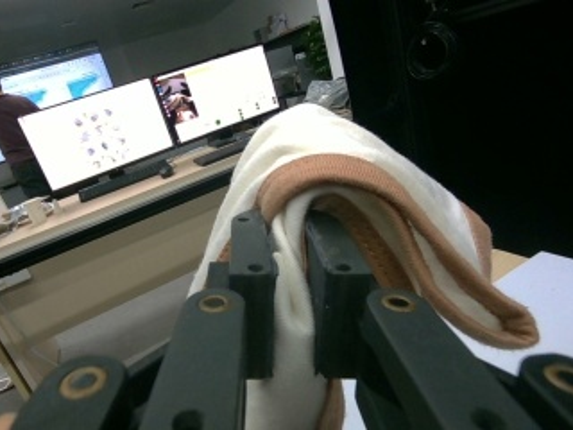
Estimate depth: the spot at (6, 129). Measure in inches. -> It's about 121.5 inches away.
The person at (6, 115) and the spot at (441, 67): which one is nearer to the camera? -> Pretty sure it's the spot at (441, 67).
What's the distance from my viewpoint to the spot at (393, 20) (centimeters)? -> Roughly 130.5 centimeters.
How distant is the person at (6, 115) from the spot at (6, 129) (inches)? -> Approximately 4.7 inches.
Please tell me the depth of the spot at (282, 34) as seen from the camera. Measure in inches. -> I'd say 210.3 inches.
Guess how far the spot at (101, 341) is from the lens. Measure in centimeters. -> 196.7 centimeters from the camera.
